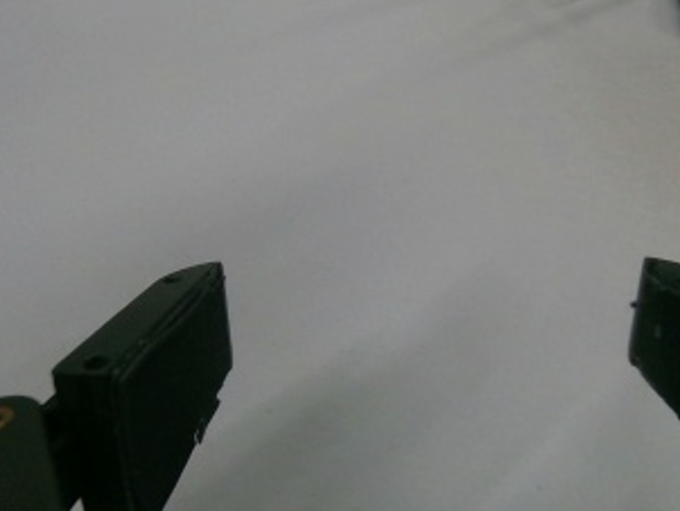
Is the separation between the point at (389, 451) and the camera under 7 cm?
Nope.

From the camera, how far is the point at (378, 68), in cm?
Around 23.0 cm.

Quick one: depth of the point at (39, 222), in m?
Around 0.170 m.

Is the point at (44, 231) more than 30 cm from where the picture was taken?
Nope.

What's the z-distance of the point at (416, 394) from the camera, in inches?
Around 5.4 in.

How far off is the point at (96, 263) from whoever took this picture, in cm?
Around 16.1 cm.

